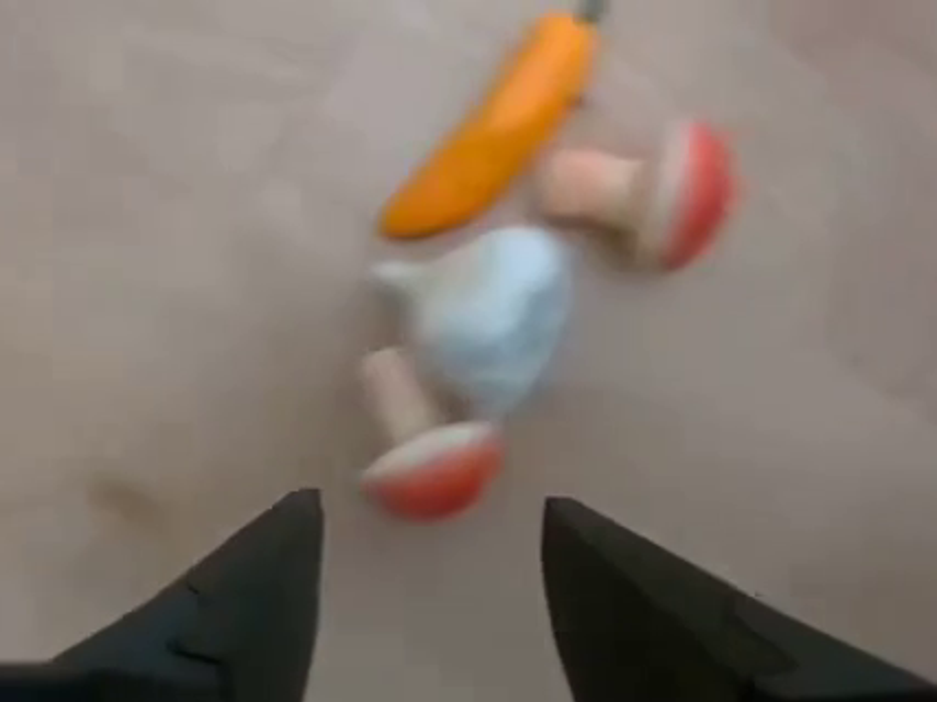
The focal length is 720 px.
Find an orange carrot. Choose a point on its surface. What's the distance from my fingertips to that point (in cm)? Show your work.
Where the fingertips would meet: pixel (438, 519), depth: about 10.9 cm
Orange carrot: pixel (501, 121), depth: about 13.9 cm
Forward = object depth - fingertip depth = 13.9 - 10.9 = 3.0 cm
Right of the fingertips: about 1.5 cm
Down from the fingertips: about -7.2 cm
Total distance = sqrt(forward^2 + right^2 + down^2) = sqrt(3.0^2 + 1.5^2 + (-7.2)^2) = 7.9 cm
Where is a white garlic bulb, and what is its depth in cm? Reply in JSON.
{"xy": [490, 319], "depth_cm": 12.3}
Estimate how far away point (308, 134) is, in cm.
14.8
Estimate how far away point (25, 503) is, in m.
0.156
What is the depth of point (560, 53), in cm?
13.8
